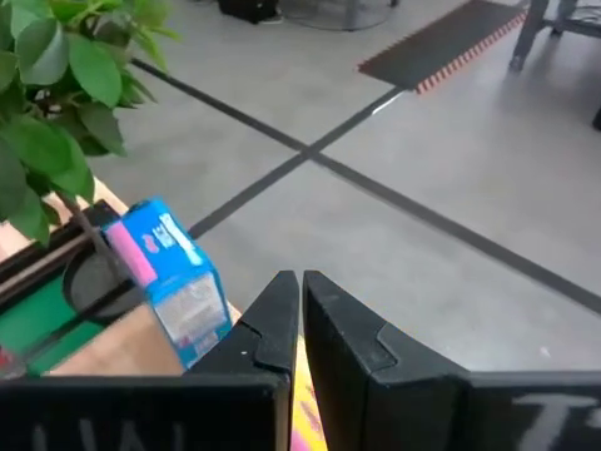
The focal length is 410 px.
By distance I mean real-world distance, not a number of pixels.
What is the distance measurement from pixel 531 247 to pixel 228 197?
1230 mm

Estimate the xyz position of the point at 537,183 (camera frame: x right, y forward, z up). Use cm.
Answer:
(99.5, 178.8, 17.7)

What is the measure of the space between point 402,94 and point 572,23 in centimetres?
92.3

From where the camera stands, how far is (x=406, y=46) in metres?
2.703

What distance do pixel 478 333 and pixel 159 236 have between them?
1.322 meters

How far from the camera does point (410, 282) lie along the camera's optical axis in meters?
1.484

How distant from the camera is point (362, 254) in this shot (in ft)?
5.184

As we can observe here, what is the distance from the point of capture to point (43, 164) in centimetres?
22.4

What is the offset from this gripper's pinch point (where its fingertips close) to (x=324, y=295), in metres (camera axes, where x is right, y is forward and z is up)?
(0.003, -0.021, 0.003)

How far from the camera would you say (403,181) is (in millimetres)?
1847

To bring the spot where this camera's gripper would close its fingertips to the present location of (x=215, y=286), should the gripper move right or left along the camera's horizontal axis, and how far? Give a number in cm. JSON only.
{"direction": "left", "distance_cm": 5.2}

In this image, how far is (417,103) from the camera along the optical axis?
2.259 metres

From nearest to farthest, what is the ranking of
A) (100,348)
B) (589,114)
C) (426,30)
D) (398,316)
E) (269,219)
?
(100,348), (398,316), (269,219), (589,114), (426,30)

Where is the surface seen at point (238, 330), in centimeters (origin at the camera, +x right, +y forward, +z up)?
(-1.1, 7.2, -1.9)

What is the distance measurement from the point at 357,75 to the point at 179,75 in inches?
46.18

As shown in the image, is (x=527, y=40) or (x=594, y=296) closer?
(x=594, y=296)

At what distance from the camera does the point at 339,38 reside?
287.8 cm

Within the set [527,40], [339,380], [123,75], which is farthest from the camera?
[527,40]

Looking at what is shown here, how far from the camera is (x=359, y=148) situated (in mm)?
2028

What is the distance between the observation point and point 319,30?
2990mm

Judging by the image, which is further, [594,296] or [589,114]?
[589,114]

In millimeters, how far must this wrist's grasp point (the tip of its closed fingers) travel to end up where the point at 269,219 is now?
1637

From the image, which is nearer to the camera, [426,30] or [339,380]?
[339,380]

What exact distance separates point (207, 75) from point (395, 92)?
3.977ft

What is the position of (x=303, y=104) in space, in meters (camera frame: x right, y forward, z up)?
(0.014, 2.331, 0.689)

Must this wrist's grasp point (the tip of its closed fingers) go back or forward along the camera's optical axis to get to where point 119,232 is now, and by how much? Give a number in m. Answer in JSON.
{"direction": "forward", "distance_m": 0.131}

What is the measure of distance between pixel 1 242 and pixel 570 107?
2466 millimetres
